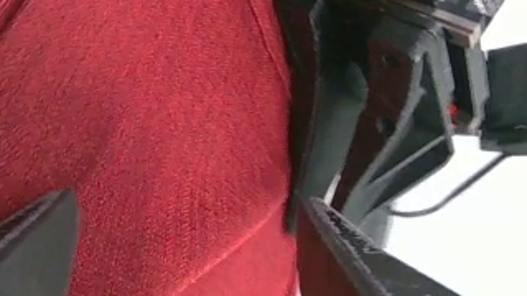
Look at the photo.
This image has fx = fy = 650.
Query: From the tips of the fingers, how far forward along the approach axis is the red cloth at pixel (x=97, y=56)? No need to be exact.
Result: 36 millimeters
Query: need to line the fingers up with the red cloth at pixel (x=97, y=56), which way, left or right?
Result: left
